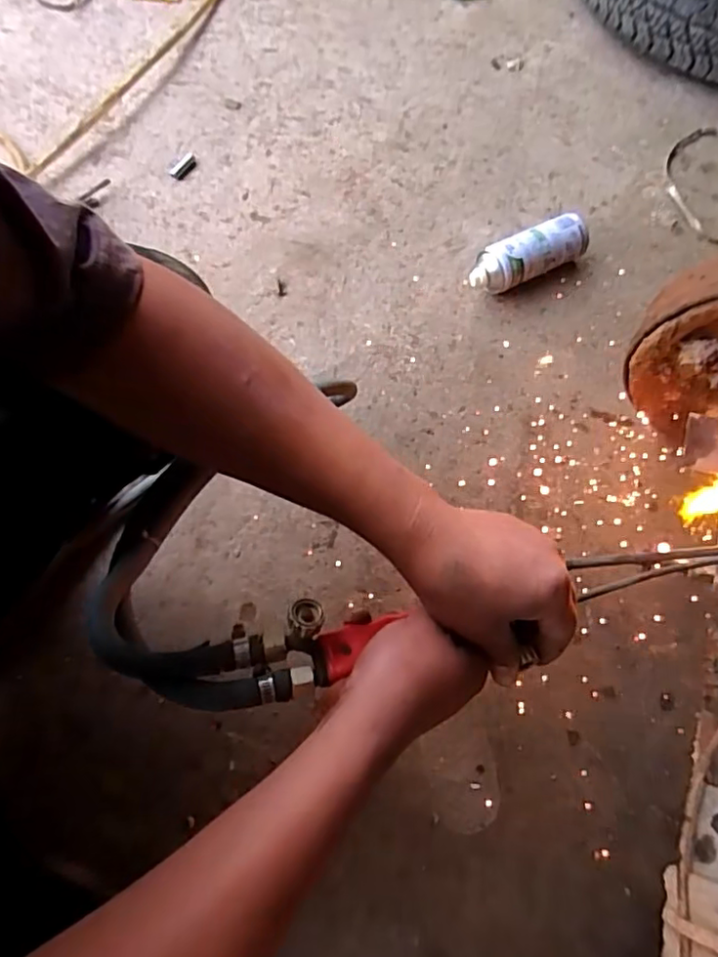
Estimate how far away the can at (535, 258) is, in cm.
88.2
